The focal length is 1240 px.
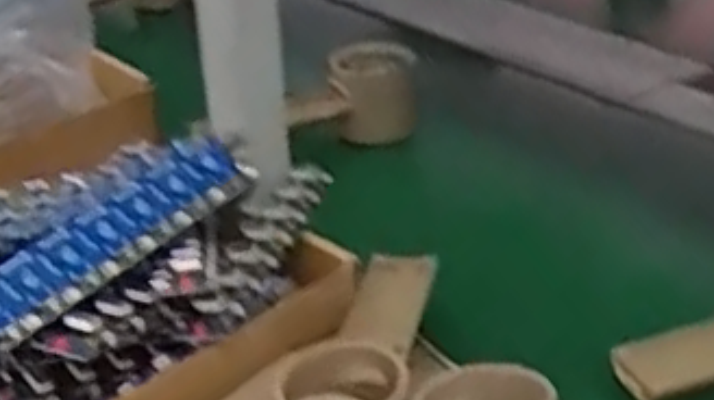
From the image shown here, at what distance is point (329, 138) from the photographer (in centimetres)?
87.5

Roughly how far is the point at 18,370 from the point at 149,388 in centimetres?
6.3

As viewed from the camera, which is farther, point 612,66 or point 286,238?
point 612,66

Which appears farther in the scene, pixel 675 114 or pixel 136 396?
pixel 675 114

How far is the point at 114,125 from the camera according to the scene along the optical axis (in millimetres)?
805

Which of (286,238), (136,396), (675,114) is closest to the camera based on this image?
(136,396)

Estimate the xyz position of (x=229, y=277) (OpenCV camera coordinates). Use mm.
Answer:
(-61, 37, 587)

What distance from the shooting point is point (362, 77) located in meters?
0.866

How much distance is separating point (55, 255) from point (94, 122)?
0.255 meters

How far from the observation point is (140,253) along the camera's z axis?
1.881 feet

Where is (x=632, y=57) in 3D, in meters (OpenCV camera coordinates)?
(0.205, -0.106, 0.941)

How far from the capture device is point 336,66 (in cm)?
85.9

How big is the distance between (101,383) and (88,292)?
61 mm

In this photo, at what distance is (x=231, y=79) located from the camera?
2.165 ft

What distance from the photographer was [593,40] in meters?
0.950

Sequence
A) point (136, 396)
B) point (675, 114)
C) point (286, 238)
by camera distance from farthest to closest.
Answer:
point (675, 114) → point (286, 238) → point (136, 396)

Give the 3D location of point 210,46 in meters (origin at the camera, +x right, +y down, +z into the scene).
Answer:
(-0.077, -0.080, 0.650)

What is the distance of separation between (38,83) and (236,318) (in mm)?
365

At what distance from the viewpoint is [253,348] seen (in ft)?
1.906

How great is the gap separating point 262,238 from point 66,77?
31.3cm

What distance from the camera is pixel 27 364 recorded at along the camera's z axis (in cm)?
56.3

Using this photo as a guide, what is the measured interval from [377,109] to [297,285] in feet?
0.925
